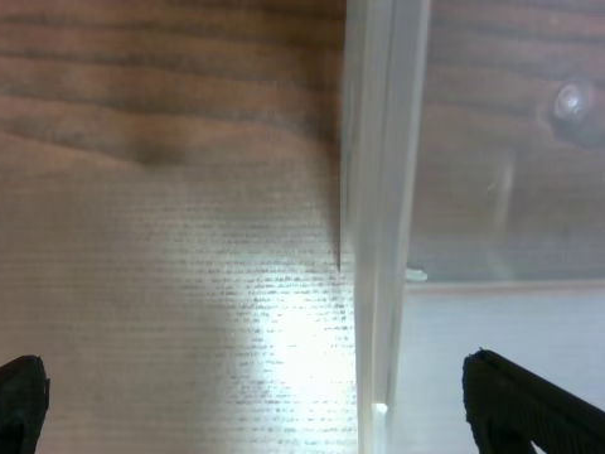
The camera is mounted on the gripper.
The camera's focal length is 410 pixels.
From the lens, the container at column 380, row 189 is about 17 cm away.
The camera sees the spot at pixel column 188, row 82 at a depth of 15 cm.
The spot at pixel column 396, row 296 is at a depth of 19 cm.
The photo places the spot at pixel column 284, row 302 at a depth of 19 cm.
